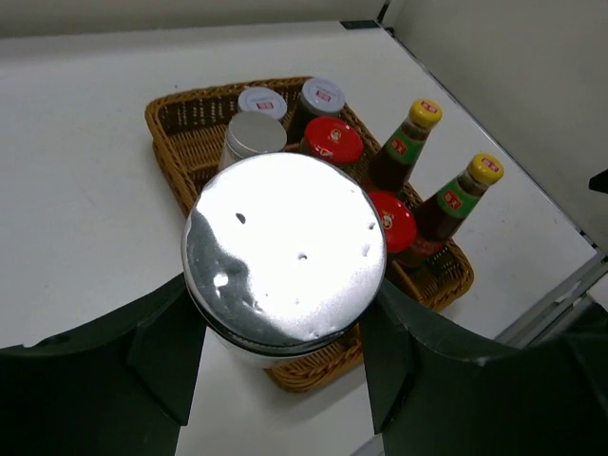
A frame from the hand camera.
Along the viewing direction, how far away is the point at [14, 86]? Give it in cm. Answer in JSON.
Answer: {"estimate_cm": 49.2}
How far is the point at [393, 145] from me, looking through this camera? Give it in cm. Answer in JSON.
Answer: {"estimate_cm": 42.0}
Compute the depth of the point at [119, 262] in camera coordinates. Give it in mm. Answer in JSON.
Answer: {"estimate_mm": 410}
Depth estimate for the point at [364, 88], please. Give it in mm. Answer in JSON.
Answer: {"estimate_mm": 720}
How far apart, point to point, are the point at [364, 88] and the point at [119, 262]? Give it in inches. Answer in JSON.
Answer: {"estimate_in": 21.5}
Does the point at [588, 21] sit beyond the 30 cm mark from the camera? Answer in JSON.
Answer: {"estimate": true}
